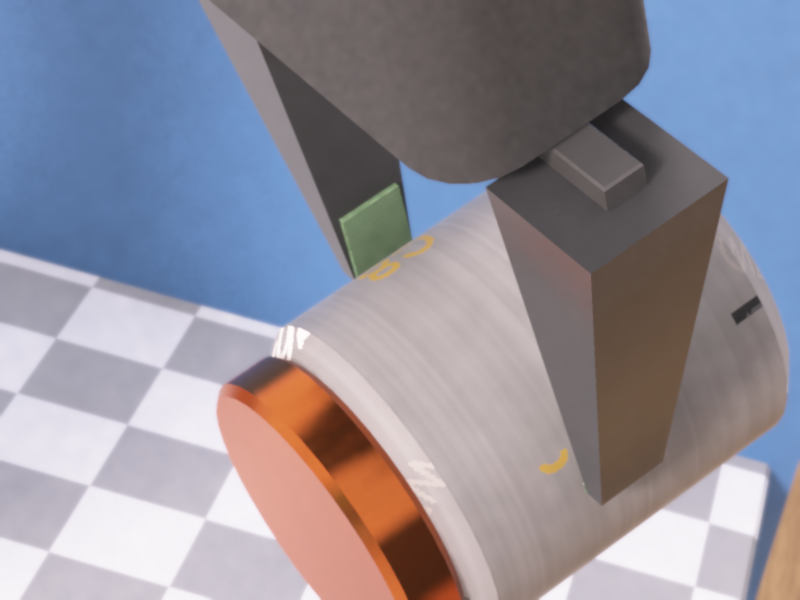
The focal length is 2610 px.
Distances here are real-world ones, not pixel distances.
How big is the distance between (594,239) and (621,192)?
0.033 ft

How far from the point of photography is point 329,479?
0.53 m

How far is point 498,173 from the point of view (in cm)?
46.2

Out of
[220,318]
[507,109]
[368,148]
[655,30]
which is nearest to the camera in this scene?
[507,109]

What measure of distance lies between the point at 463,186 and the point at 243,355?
11.5 cm

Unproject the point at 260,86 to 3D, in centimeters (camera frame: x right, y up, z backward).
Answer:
(-3.0, 4.6, -55.9)

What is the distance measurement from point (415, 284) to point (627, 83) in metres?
0.10

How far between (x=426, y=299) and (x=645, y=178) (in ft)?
0.33

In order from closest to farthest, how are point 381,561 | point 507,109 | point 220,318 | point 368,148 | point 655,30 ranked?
point 507,109, point 381,561, point 368,148, point 655,30, point 220,318

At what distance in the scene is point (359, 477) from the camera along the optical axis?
0.54 metres

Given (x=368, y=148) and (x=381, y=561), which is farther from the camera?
(x=368, y=148)

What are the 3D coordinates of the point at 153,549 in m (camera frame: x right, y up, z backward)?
(-0.089, -0.090, -0.945)

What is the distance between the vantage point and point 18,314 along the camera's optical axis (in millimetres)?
1065

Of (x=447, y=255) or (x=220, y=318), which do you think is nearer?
(x=447, y=255)

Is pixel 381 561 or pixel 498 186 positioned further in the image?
pixel 381 561

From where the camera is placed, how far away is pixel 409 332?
547mm

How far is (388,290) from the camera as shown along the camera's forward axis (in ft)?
1.83

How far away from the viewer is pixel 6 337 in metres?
1.05

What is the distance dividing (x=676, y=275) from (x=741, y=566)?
0.54 meters

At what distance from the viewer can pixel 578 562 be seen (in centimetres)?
56.6

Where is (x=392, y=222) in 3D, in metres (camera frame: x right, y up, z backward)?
(-0.002, 0.018, -0.593)

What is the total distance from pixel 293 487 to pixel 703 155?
48.7 cm

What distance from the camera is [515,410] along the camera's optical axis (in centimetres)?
54.1
